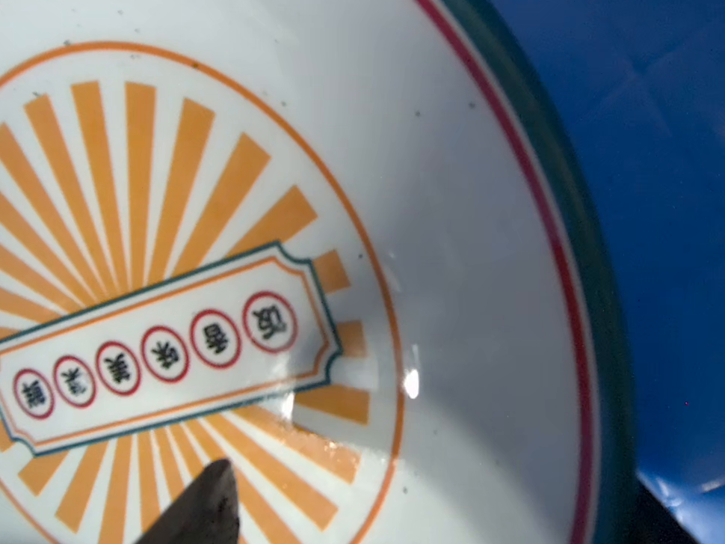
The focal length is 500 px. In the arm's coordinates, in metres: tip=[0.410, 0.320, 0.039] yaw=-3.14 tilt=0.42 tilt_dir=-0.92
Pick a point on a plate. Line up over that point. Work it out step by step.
Plate: pixel (162, 205)
Going straight down, the gripper lands at: (414, 485)
Gap right in the image ≈ -0.053 m
Gap up in the image ≈ 0.049 m
Image right, in the arm's axes = (cos(yaw), sin(yaw)) = (cos(-3.14), sin(-3.14)) = (-1.000, -0.002)
Image up, in the arm's axes = (-sin(yaw), cos(yaw)) = (0.002, -1.000)
Move = gap right · image right + gap up · image up = -0.053 · (-1.000, -0.002) + 0.049 · (0.002, -1.000) = (0.053, -0.049) m
New position = tip + move = (0.410, 0.320) + (0.053, -0.049) = (0.463, 0.271) m
Length of the move = √(0.053² + (-0.049)²) = 0.072 m
Already lined up (within 0.02 m)? 0.072 ≥ 0.02, so no
